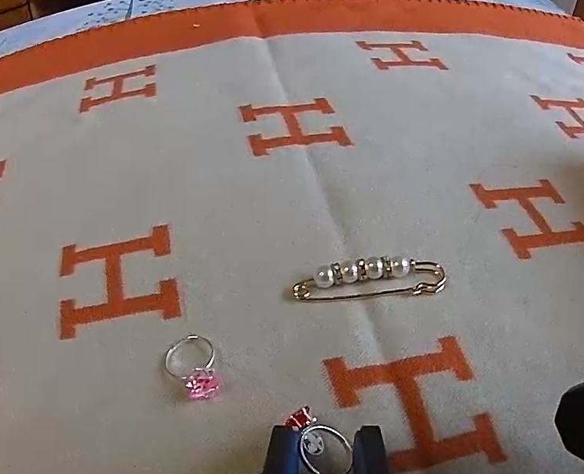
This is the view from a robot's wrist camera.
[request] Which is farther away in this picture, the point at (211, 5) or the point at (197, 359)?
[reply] the point at (211, 5)
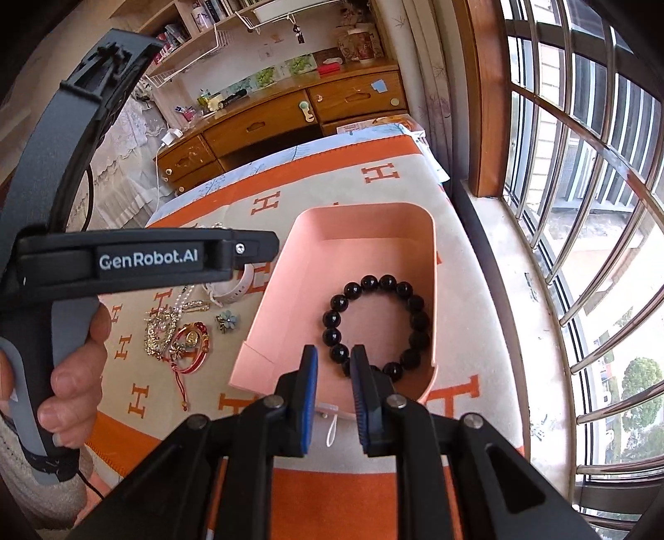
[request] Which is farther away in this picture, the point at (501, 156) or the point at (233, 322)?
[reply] the point at (501, 156)
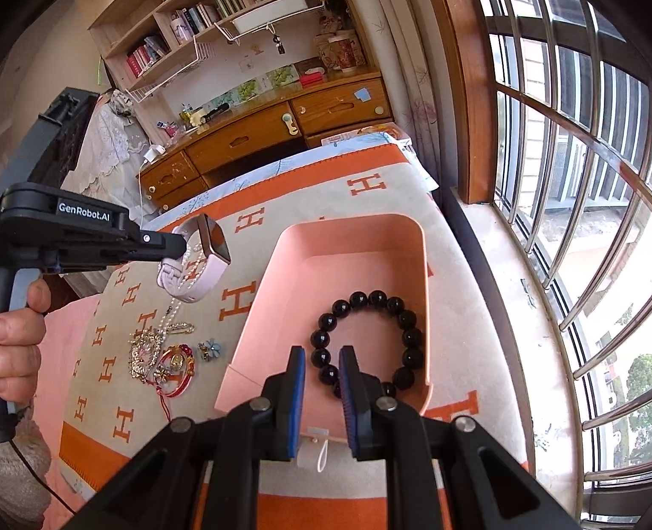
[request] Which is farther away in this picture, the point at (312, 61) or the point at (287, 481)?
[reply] the point at (312, 61)
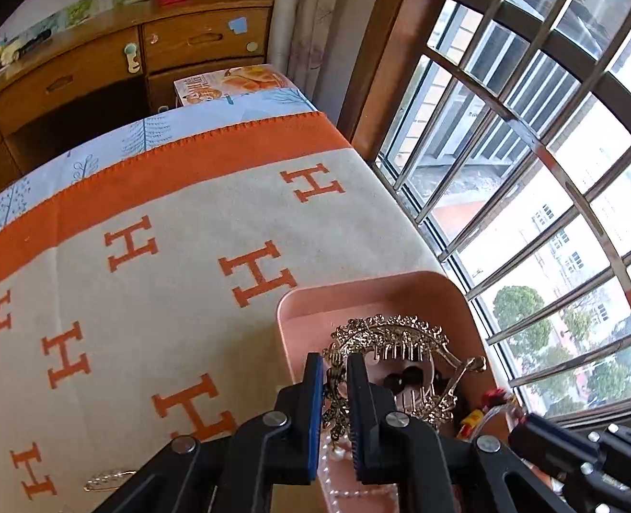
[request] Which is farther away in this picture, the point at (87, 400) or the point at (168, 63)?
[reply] the point at (168, 63)
